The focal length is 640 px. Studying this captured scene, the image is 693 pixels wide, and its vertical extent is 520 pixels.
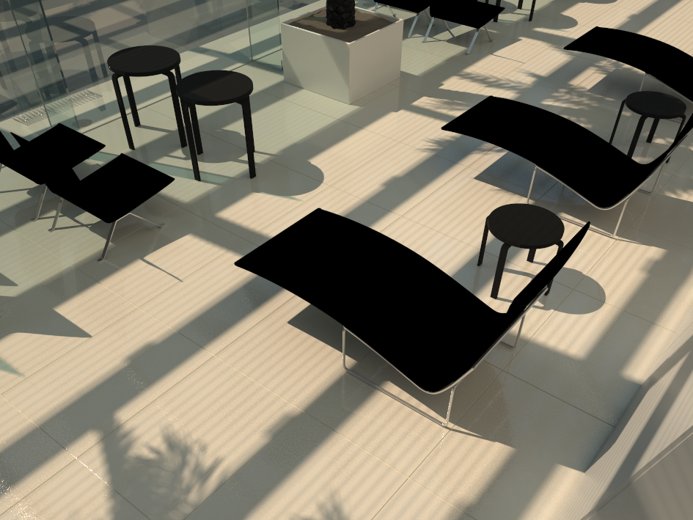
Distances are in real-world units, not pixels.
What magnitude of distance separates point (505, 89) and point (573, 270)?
11.5 feet

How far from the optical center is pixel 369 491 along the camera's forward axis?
3.52m

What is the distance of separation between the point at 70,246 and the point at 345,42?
12.1 feet

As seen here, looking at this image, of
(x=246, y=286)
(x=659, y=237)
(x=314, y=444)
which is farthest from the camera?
(x=659, y=237)

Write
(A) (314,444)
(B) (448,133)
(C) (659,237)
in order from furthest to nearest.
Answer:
(B) (448,133) > (C) (659,237) > (A) (314,444)

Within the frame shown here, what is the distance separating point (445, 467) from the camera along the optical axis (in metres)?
3.66

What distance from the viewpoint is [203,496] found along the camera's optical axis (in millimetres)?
3482

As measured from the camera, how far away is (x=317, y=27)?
7843 mm

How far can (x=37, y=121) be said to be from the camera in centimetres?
664

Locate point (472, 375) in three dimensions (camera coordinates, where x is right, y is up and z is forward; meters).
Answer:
(0.86, -0.78, 4.28)

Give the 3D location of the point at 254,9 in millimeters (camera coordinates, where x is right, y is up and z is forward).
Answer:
(-1082, 2900, 8259)

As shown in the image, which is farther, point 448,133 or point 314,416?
point 448,133

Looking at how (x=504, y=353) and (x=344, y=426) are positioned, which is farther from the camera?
(x=504, y=353)

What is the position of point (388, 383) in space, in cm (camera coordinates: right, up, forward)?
(28, -82, 421)

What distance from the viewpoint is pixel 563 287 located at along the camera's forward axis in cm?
506

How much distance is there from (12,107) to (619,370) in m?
5.84

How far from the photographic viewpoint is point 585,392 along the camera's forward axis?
4.16 m

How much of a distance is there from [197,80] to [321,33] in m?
2.01

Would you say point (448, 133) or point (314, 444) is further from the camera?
point (448, 133)

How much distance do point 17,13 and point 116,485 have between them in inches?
179

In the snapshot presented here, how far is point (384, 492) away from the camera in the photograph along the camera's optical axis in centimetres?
351

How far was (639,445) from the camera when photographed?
2735 millimetres

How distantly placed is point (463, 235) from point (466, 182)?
90cm
